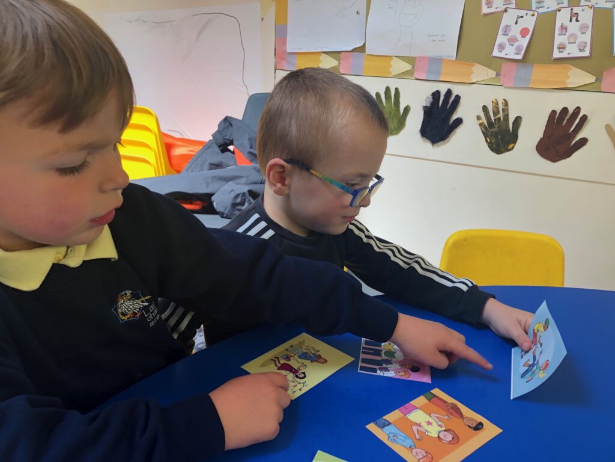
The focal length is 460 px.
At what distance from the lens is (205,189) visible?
1.89 m

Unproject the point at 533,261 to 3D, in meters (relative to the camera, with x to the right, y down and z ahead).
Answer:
(0.65, 0.09, 1.33)

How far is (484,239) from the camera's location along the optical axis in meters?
1.35

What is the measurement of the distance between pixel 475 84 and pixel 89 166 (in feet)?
5.98

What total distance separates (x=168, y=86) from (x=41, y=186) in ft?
8.05

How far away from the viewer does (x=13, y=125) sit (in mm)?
435

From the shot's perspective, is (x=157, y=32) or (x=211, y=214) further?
(x=157, y=32)

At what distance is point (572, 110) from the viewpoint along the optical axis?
183cm

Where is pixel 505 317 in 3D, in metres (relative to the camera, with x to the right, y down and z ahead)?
(0.36, 0.16, 0.83)

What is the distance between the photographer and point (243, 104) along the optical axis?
254 centimetres

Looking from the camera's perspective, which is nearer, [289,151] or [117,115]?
[117,115]

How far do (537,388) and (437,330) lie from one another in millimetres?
167

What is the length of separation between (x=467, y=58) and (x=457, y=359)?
157cm

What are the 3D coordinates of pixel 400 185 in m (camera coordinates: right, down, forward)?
(0.46, -0.22, 2.27)

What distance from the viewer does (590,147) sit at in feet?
6.06

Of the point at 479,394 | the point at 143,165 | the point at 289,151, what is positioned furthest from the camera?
the point at 143,165

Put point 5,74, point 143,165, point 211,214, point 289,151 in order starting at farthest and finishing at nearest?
point 143,165
point 211,214
point 289,151
point 5,74

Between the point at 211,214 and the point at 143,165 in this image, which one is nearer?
the point at 211,214

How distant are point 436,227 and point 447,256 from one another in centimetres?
94

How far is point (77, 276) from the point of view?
1.97 feet

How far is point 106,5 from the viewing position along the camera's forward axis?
2.70 m

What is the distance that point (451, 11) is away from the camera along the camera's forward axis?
191 centimetres

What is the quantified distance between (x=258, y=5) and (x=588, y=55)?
150 centimetres
